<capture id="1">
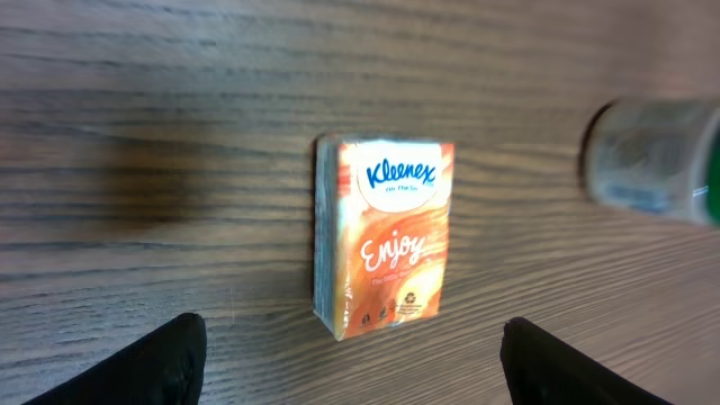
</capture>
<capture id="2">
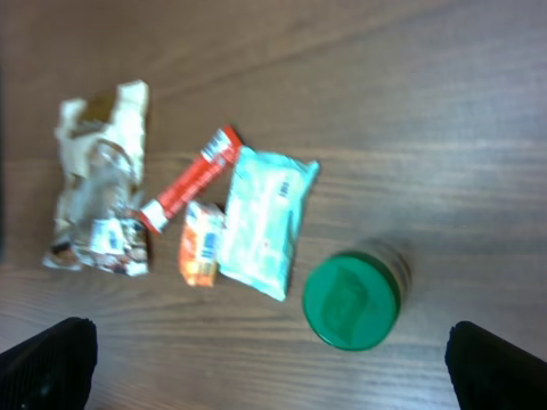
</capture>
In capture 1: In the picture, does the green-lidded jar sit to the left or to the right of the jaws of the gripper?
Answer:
right
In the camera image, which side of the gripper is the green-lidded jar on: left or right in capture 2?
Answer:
right
